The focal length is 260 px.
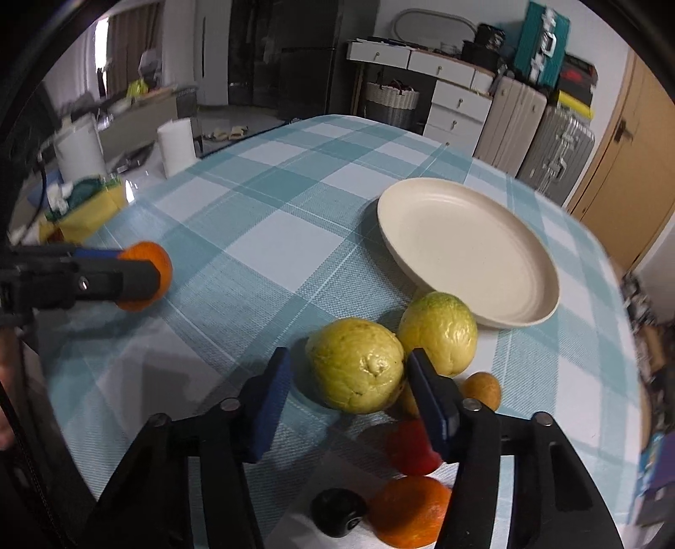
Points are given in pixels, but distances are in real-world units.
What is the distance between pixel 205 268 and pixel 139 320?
7.4cm

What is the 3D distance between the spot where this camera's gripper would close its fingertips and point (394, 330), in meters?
0.06

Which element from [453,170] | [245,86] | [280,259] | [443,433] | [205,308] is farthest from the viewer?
[245,86]

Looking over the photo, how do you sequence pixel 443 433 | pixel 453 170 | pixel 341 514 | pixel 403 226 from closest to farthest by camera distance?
pixel 443 433 → pixel 341 514 → pixel 403 226 → pixel 453 170

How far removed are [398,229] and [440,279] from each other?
6.9 centimetres

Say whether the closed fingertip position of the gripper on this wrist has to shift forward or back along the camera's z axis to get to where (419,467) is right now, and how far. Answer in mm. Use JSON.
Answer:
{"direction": "back", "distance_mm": 27}

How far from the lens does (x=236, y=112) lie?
209.4 centimetres

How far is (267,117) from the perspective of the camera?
1.96 m

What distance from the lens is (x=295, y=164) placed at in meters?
0.33

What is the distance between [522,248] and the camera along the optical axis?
263mm

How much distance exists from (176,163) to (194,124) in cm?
130.0

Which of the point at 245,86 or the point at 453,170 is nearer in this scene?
the point at 453,170

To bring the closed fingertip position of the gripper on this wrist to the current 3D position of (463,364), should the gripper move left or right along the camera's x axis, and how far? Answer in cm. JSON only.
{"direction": "right", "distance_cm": 6.4}

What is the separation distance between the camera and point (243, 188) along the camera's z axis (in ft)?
0.90

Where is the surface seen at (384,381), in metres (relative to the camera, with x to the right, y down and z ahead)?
(0.015, 0.039, 0.107)

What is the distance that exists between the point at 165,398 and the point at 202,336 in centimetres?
5.3

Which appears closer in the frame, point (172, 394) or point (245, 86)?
point (172, 394)

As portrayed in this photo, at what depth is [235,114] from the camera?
6.696ft

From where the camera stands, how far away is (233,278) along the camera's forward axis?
19.4 centimetres

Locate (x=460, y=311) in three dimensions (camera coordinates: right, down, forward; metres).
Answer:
(0.063, 0.011, 0.140)

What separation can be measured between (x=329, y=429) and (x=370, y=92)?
2053 mm

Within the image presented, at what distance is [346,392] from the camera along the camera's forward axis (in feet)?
0.35

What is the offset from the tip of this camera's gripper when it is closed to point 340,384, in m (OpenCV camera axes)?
(-0.005, 0.003, -0.023)

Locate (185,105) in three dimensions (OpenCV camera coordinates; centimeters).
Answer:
(-101.7, -115.1, 103.5)

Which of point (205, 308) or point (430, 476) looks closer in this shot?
point (430, 476)

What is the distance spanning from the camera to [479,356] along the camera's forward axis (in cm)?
18.2

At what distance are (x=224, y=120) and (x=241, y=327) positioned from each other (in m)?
2.69
